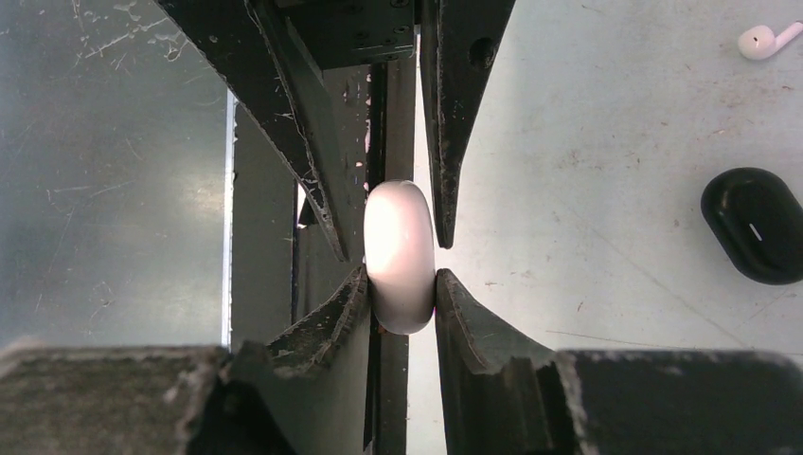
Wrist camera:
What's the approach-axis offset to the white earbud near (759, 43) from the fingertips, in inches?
5.5 inches.

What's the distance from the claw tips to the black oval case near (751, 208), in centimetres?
19.7 centimetres.

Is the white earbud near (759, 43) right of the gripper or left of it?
Right.

